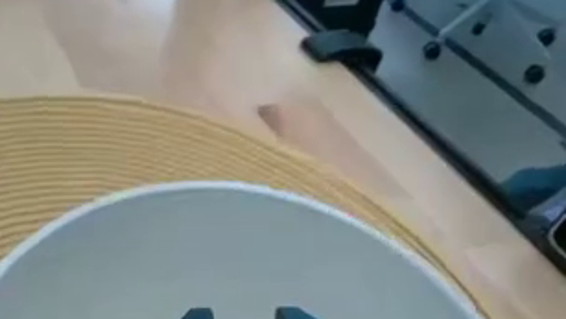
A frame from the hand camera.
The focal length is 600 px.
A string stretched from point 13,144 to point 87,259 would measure 14.4 cm.
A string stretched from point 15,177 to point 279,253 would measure 14.8 cm.
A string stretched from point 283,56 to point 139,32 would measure 10.1 cm.
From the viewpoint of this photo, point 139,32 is 41.1 cm away.
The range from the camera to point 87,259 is 17.5 cm.
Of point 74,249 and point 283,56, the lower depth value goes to point 74,249.
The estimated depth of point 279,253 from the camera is 20.4 cm.
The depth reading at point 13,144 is 29.0 cm.
